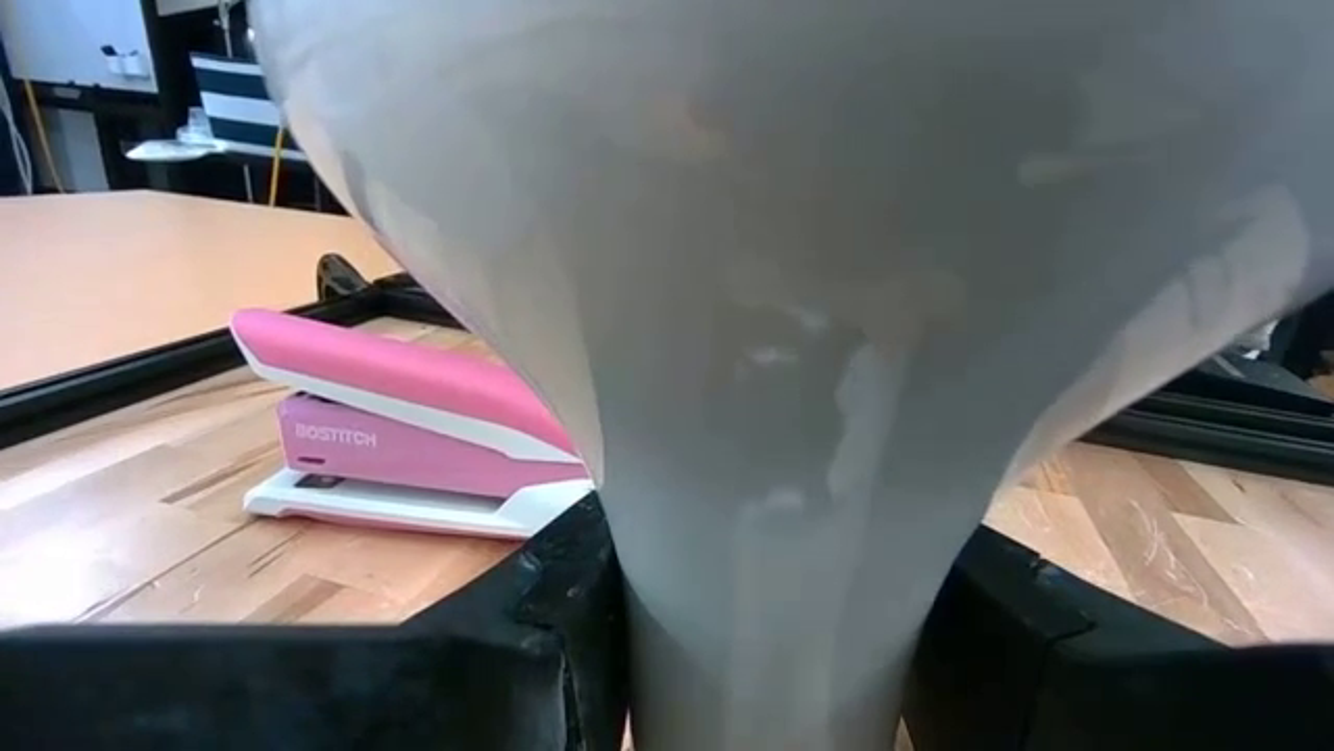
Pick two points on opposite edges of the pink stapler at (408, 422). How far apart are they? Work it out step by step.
Real span ≈ 7.0 cm
Opposite edges: (398, 527), (417, 346)
Span in pixels = √((417 - 398)² + (527 - 346)²) = 182 px
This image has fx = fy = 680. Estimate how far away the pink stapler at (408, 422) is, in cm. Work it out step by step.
Depth = focal length × real span / span in pixels = 680 × 7.0 / 182 = 26.2 cm
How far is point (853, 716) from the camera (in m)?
0.07
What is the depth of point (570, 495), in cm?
25.5
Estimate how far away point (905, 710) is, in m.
0.08
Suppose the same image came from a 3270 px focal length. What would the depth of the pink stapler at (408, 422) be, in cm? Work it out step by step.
Depth = focal length × real span / span in pixels = 3270 × 7.0 / 182 = 125.8 cm
